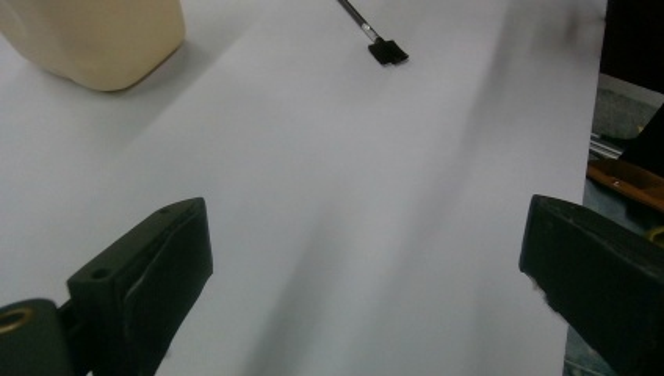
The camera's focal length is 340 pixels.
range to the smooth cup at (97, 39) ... 7.1 inches
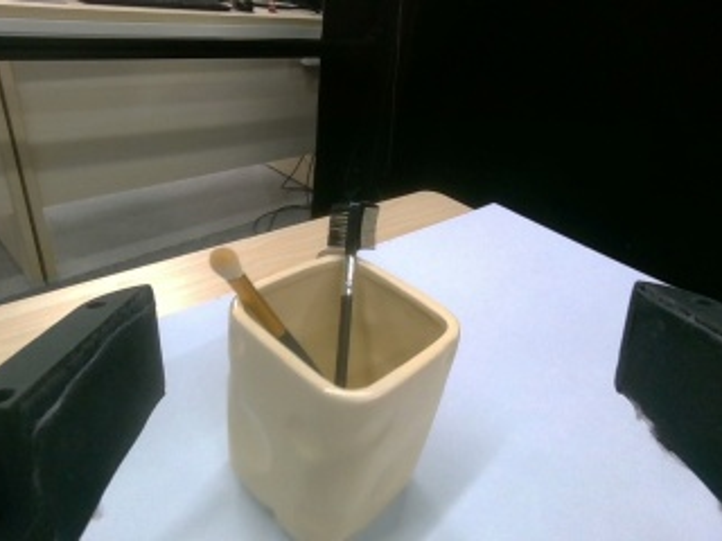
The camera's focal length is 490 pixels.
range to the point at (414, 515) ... 10.2 inches
